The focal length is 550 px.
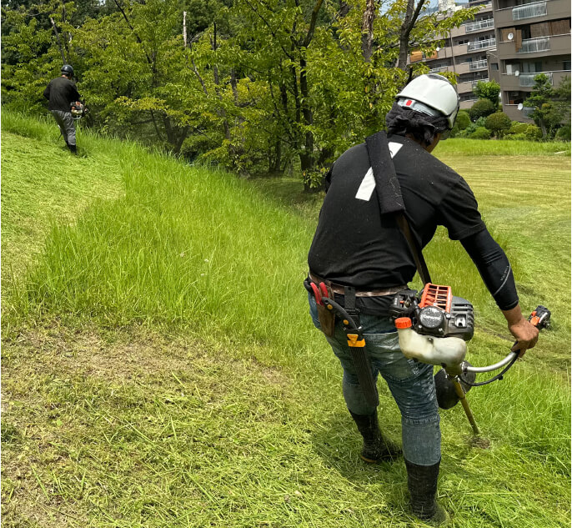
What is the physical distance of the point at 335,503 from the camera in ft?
9.18

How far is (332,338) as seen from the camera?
2662 millimetres

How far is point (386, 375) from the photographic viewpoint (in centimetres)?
259

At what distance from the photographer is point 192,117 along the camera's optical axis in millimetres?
15398

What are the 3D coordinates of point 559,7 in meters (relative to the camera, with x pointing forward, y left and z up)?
(33.19, -16.34, 15.36)

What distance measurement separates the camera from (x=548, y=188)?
1473 centimetres

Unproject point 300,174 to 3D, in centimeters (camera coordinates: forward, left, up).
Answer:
(1775, -47, 285)

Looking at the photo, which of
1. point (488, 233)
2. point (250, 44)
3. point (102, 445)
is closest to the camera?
point (488, 233)

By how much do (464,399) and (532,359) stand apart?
12.8 ft

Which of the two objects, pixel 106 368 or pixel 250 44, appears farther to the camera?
pixel 250 44

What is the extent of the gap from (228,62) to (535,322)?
1120 centimetres

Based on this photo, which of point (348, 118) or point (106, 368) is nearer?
point (106, 368)

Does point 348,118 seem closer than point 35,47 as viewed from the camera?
Yes

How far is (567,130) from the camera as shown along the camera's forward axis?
92.1ft

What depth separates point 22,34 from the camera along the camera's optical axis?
17.3m

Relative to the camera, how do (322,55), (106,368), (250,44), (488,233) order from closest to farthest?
(488,233) < (106,368) < (322,55) < (250,44)

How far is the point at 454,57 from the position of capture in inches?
2060

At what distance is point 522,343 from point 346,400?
95cm

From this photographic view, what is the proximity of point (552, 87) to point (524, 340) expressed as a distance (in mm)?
35121

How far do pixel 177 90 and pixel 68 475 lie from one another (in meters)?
12.7

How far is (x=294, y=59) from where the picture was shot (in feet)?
40.2

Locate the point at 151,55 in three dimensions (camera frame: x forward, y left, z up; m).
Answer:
(17.73, 4.31, 6.66)

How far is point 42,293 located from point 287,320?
1.92 meters
